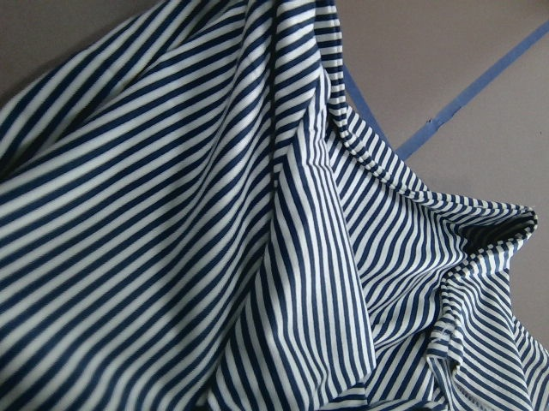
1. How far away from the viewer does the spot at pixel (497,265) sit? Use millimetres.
266 mm
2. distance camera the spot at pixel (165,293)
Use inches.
6.4 in
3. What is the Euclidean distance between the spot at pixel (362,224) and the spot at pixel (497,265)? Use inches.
4.5 in
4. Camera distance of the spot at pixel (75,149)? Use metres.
0.150 m
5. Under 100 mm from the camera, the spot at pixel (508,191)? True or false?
false
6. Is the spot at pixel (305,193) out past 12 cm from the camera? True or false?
true
